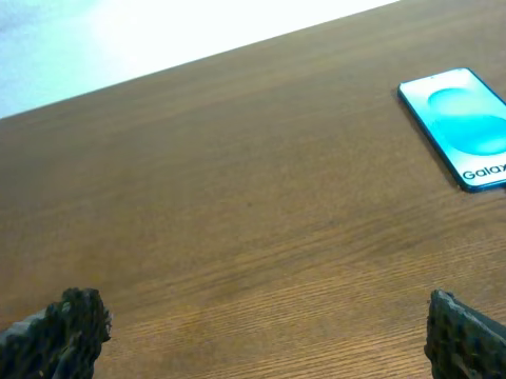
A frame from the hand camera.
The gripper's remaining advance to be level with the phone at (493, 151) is 19.3 cm.
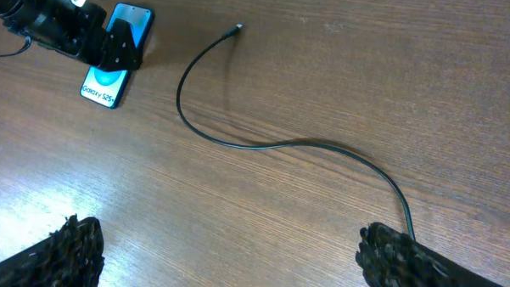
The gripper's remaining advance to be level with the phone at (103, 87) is 32.9 cm.
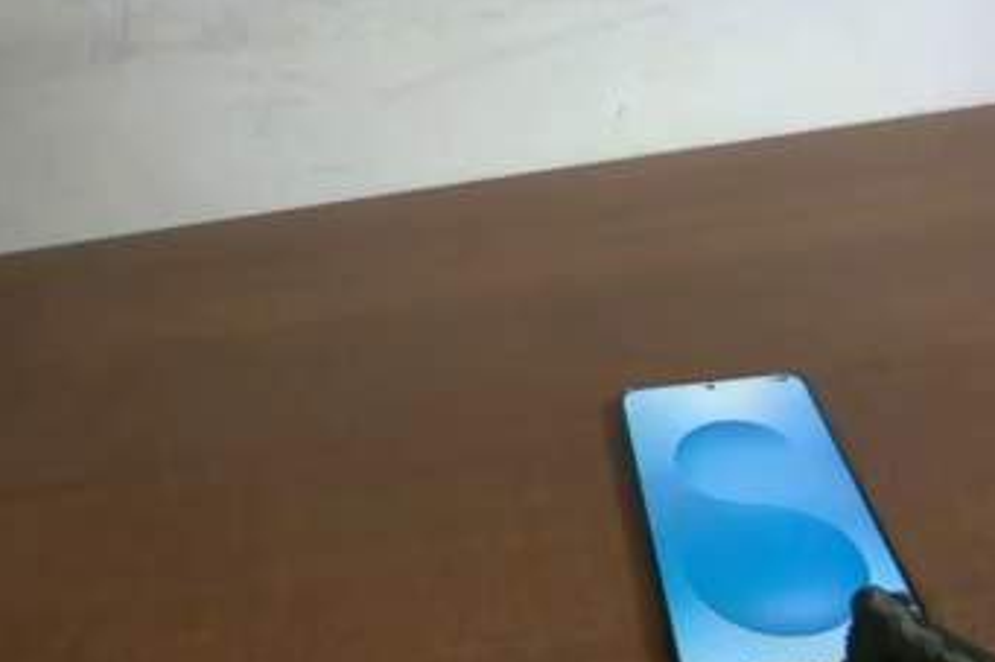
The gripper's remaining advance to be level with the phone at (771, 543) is 17.7 cm.
